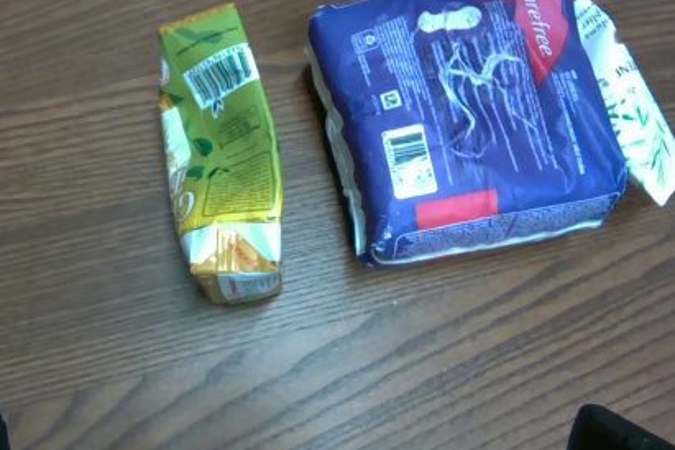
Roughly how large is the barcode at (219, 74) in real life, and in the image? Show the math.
Physical size ≈ 3.3 cm
Edge pixels: (192, 92), (251, 56)
Size in the image = sqrt((251 - 192)^2 + (92 - 56)^2) = 69 px
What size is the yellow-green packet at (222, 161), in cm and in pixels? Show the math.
Physical size ≈ 13.5 cm
Edge pixels: (205, 12), (239, 301)
Size in the image = sqrt((239 - 205)^2 + (301 - 12)^2) = 291 px
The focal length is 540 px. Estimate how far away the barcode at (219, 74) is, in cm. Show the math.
Depth = focal length * physical size / size in the image = 540 * 3.3 / 69 = 25.8 cm
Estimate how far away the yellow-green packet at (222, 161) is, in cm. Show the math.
Depth = focal length * physical size / size in the image = 540 * 13.5 / 291 = 25.1 cm
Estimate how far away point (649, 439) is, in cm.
7.5
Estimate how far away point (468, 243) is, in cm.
25.5
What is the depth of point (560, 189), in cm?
23.7
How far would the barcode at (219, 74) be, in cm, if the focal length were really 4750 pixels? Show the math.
Depth = focal length * physical size / size in the image = 4750 * 3.3 / 69 = 227.2 cm
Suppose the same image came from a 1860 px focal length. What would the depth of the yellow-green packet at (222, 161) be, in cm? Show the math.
Depth = focal length * physical size / size in the image = 1860 * 13.5 / 291 = 86.3 cm
